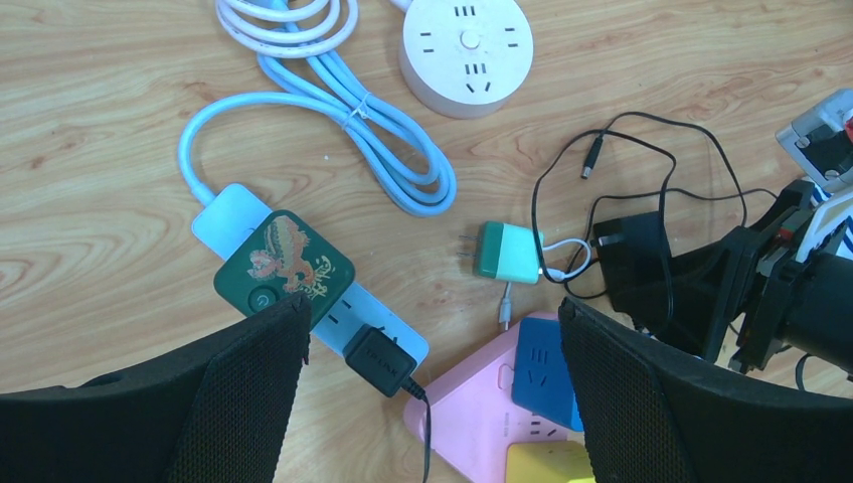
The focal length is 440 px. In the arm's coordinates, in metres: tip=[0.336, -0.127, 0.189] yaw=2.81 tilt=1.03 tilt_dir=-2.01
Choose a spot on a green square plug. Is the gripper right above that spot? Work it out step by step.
Green square plug: at (507, 261)
Going straight down, the gripper lands at: (390, 303)
Error right in the image ≈ 0.081 m
Error up in the image ≈ 0.033 m
Image right, in the arm's axes = (cos(yaw), sin(yaw)) = (cos(2.81), sin(2.81)) = (-0.946, 0.326)
Image up, in the arm's axes = (-sin(yaw), cos(yaw)) = (-0.326, -0.946)
Move = error right × image right + error up × image up = 0.081 × (-0.946, 0.326) + 0.033 × (-0.326, -0.946) = (-0.087, -0.005) m
Target = tip + move = (0.336, -0.127) + (-0.087, -0.005) = (0.249, -0.132) m
Length of the move = √((-0.087)² + (-0.005)²) = 0.087 m
Lined up (within 0.02 m)? 0.087 ≥ 0.02, so no
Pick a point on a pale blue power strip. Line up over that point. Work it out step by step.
Pale blue power strip: at (235, 213)
Going straight down, the gripper lands at: (390, 303)
Error right in the image ≈ -0.105 m
Error up in the image ≈ 0.055 m
Image right, in the arm's axes = (cos(yaw), sin(yaw)) = (cos(2.81), sin(2.81)) = (-0.946, 0.326)
Image up, in the arm's axes = (-sin(yaw), cos(yaw)) = (-0.326, -0.946)
Move = error right × image right + error up × image up = -0.105 × (-0.946, 0.326) + 0.055 × (-0.326, -0.946) = (0.081, -0.086) m
Target = tip + move = (0.336, -0.127) + (0.081, -0.086) = (0.417, -0.213) m
Length of the move = √(0.081² + (-0.086)²) = 0.118 m
Lined up before the move (within 0.02 m)? 0.118 ≥ 0.02, so no
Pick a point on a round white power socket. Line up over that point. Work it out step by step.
Round white power socket: at (466, 45)
Going straight down, the gripper lands at: (390, 303)
Error right in the image ≈ 0.046 m
Error up in the image ≈ 0.189 m
Image right, in the arm's axes = (cos(yaw), sin(yaw)) = (cos(2.81), sin(2.81)) = (-0.946, 0.326)
Image up, in the arm's axes = (-sin(yaw), cos(yaw)) = (-0.326, -0.946)
Move = error right × image right + error up × image up = 0.046 × (-0.946, 0.326) + 0.189 × (-0.326, -0.946) = (-0.105, -0.164) m
Target = tip + move = (0.336, -0.127) + (-0.105, -0.164) = (0.231, -0.291) m
Length of the move = √((-0.105)² + (-0.164)²) = 0.195 m
Lined up before the move (within 0.02 m)? 0.195 ≥ 0.02, so no
